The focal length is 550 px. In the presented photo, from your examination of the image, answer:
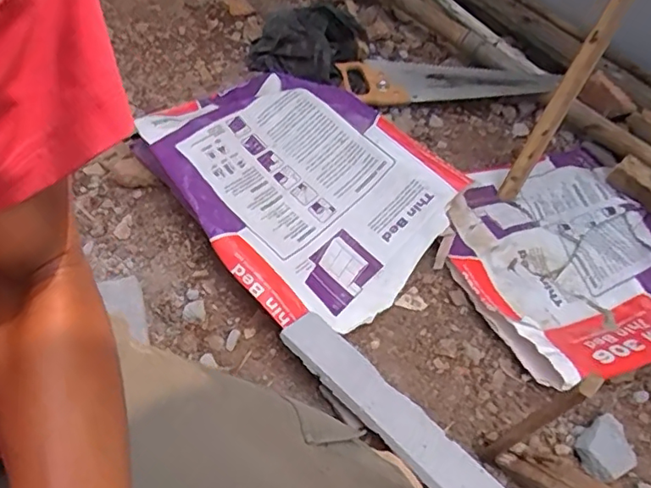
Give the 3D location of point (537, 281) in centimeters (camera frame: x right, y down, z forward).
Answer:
(34.4, 6.1, 91.7)

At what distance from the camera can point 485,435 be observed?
0.799m

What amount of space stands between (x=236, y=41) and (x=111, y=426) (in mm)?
1039

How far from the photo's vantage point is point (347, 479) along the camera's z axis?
479mm

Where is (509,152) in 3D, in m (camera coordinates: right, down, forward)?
(0.357, -0.179, 1.092)

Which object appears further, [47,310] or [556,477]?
[556,477]

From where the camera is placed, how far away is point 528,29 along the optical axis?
123.1 cm

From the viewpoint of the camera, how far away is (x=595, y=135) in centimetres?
107.0

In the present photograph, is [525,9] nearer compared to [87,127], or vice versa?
[87,127]

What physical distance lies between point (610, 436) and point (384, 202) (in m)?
0.473

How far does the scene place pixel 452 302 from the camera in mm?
898

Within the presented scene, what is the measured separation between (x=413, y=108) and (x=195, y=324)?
62.8 cm

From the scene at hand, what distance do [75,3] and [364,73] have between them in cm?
93.1

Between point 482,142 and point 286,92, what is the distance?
398 millimetres

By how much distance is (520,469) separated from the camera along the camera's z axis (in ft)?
2.426

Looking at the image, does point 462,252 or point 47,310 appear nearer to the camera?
point 47,310

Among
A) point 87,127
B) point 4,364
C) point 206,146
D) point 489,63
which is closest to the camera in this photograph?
point 87,127

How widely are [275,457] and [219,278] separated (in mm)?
449

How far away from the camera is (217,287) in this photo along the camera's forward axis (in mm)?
867

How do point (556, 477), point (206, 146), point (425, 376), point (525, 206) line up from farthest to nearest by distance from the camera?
1. point (525, 206)
2. point (206, 146)
3. point (425, 376)
4. point (556, 477)

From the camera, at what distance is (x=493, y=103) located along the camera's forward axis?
1.132 meters

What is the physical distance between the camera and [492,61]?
1.161 metres

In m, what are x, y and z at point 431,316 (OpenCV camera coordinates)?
(0.166, 0.115, 0.884)
